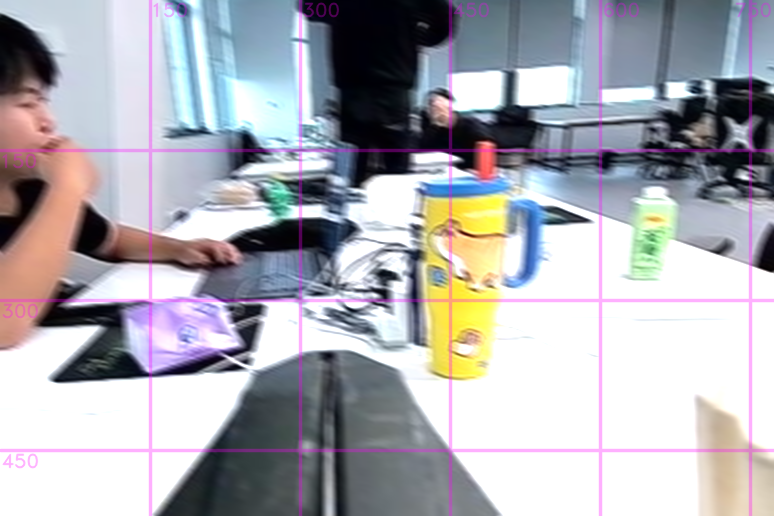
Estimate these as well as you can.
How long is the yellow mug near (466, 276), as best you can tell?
205 mm.
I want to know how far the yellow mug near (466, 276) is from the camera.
591 mm.
